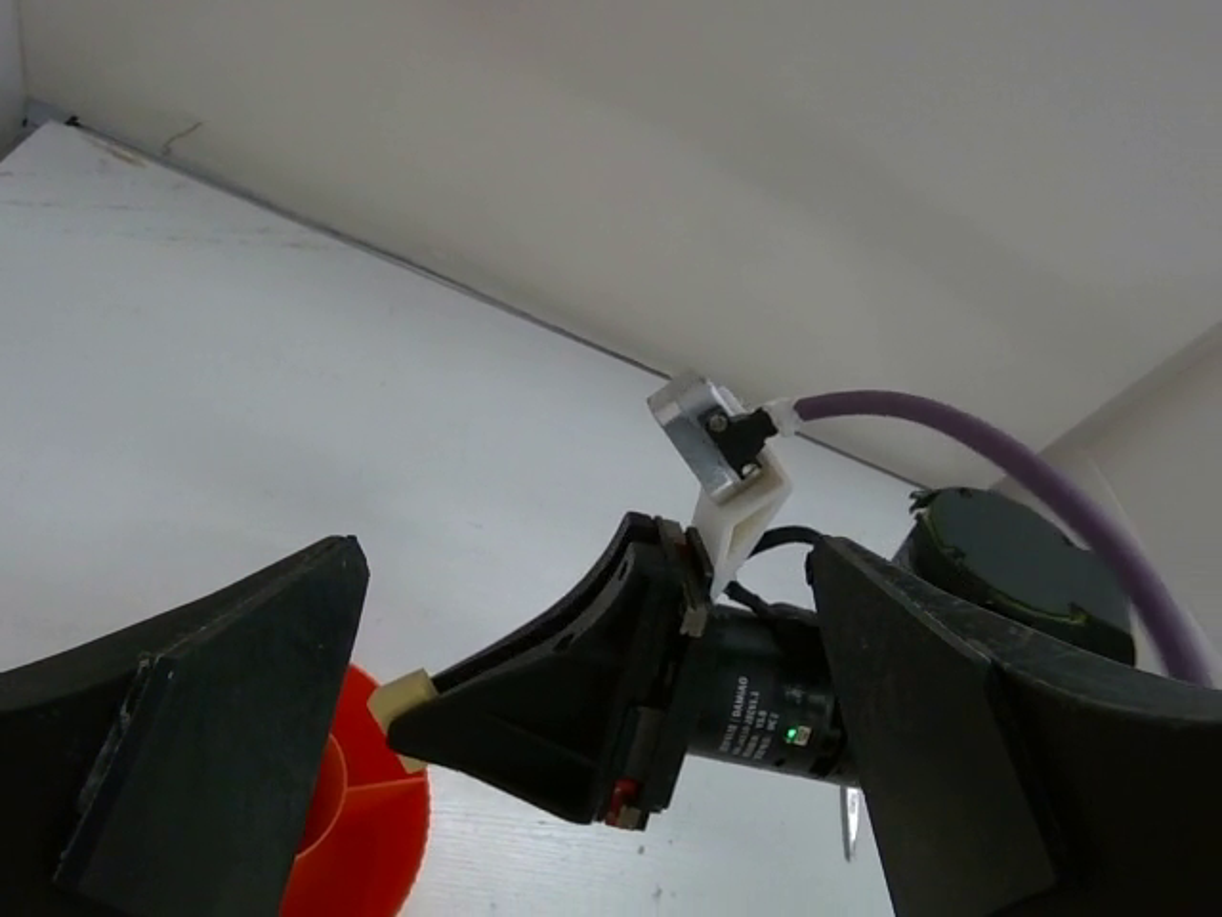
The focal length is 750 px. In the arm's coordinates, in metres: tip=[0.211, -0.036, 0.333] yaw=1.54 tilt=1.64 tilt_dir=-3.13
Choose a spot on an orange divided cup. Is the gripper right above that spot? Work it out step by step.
Orange divided cup: at (367, 822)
Where the gripper would land: below the picture
Gap right in the picture ≈ 0.021 m
Gap up in the picture ≈ 0.027 m
Picture right, in the arm's axes = (cos(yaw), sin(yaw)) = (cos(1.54), sin(1.54)) = (0.031, 1.000)
Picture up, in the arm's axes = (-sin(yaw), cos(yaw)) = (-1.000, 0.031)
Move = gap right × picture right + gap up × picture up = 0.021 × (0.031, 1.000) + 0.027 × (-1.000, 0.031) = (-0.026, 0.022) m
Goal = tip + move = (0.211, -0.036) + (-0.026, 0.022) = (0.185, -0.014) m
Length of the move = √((-0.026)² + 0.022²) = 0.034 m
Lined up (within 0.02 m)? 0.034 ≥ 0.02, so no
